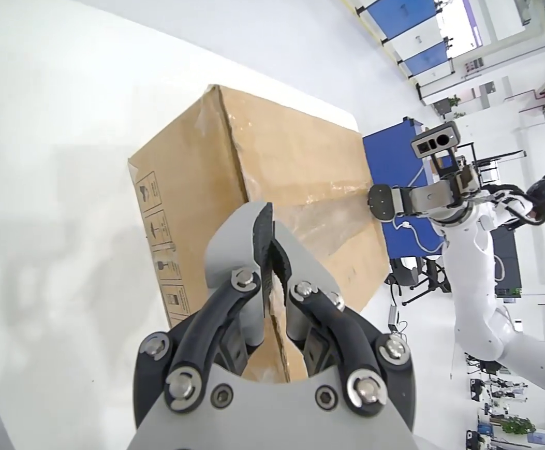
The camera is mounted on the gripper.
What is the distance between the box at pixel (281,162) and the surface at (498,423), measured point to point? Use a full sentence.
The real-world distance between the box at pixel (281,162) and the surface at (498,423) is approximately 836.7 centimetres.
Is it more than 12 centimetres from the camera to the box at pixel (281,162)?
yes
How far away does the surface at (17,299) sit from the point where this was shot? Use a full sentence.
The depth of the surface at (17,299) is 18.5 centimetres.
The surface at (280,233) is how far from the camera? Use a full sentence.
The distance between the lens and the surface at (280,233) is 12.3 centimetres.
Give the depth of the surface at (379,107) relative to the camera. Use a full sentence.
In camera coordinates, the surface at (379,107) has a depth of 368.0 centimetres.
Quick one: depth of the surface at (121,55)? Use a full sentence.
In this image, the depth of the surface at (121,55) is roughly 27.9 centimetres.
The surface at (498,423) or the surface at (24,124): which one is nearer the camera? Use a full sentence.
Comparing how far the surface at (498,423) and the surface at (24,124) are from the camera, the nearer is the surface at (24,124).
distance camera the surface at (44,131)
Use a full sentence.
In this image, the depth of the surface at (44,131) is roughly 21.5 centimetres.
